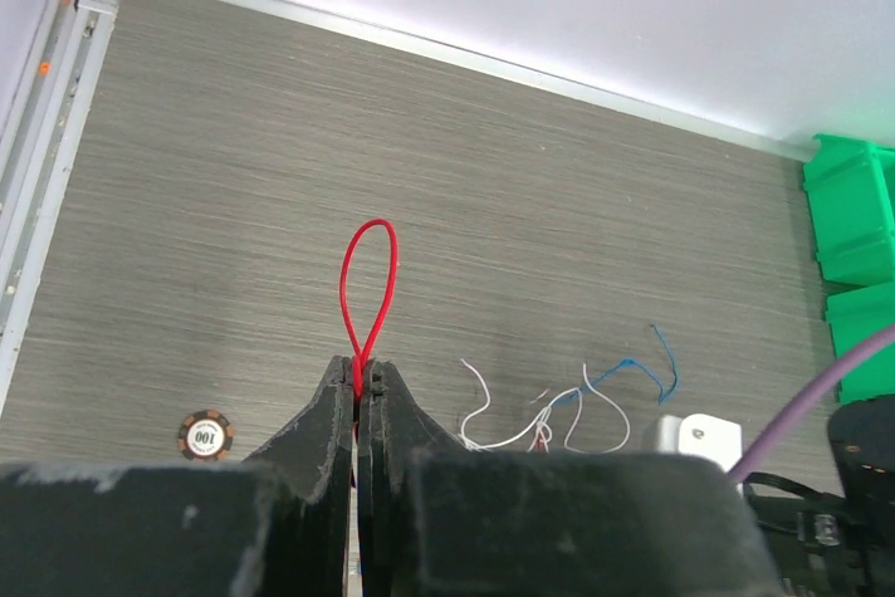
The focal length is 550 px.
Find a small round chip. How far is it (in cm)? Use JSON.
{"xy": [204, 439], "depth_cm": 41.3}
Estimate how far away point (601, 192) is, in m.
0.569
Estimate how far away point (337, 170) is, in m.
0.500
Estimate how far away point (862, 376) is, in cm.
56.3
